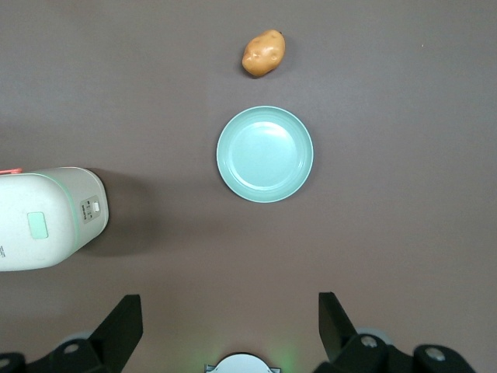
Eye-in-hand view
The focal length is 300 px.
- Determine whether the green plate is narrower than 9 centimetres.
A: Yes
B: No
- B: No
